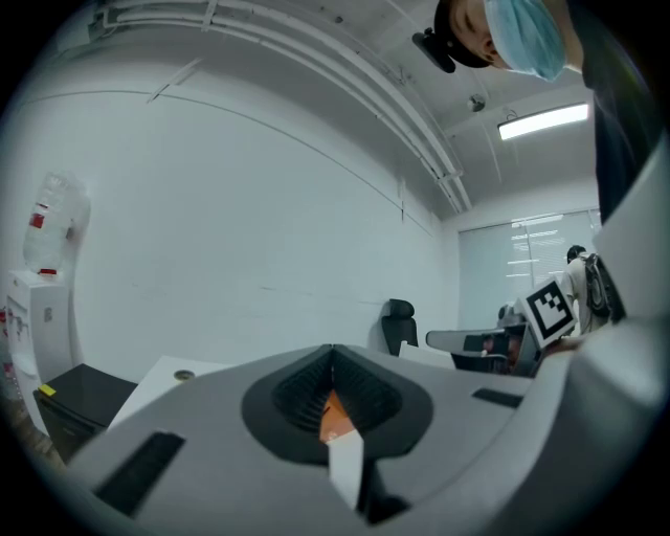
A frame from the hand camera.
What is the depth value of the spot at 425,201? 225.7 cm
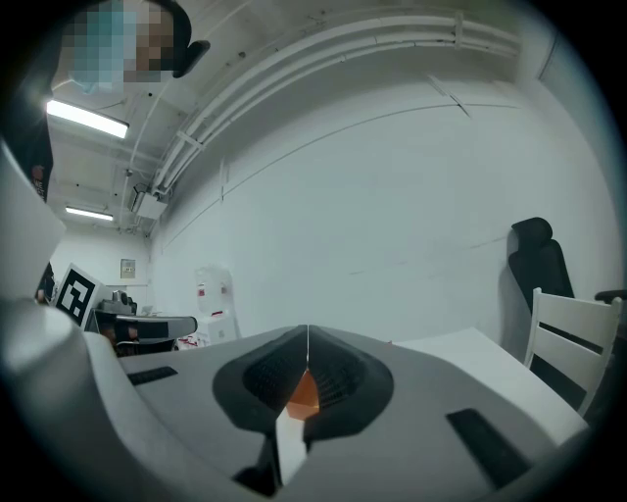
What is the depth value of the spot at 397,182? 77.5 cm
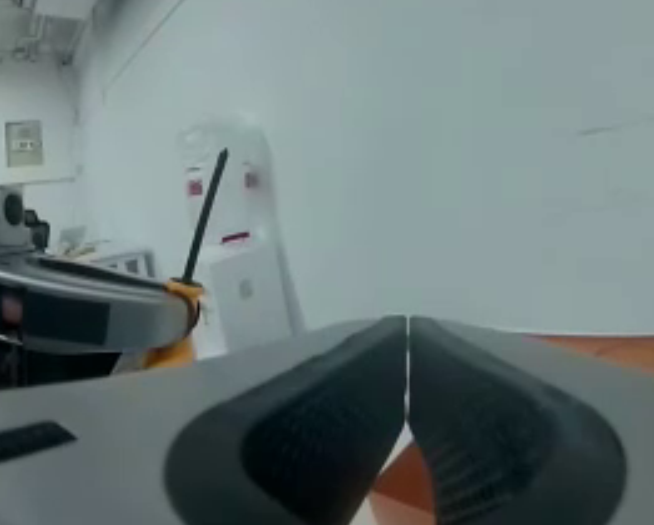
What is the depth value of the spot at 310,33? 104.0 cm
